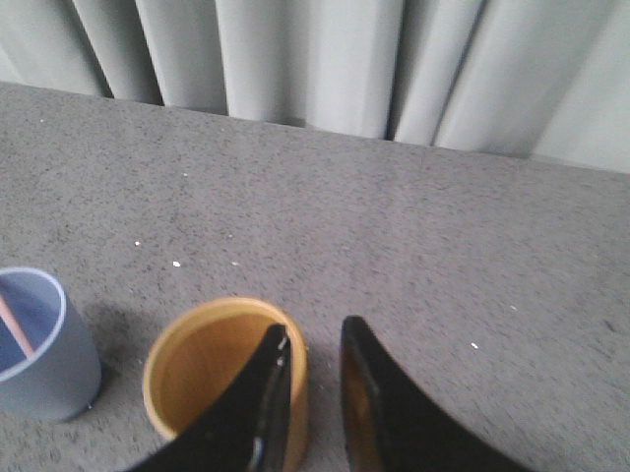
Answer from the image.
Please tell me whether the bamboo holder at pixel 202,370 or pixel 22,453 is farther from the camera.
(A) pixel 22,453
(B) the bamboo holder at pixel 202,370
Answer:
(A) pixel 22,453
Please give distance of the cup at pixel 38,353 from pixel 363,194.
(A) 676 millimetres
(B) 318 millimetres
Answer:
(B) 318 millimetres
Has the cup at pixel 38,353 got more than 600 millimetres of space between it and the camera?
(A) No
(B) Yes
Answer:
(A) No
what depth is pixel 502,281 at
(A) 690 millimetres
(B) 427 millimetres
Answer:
(B) 427 millimetres
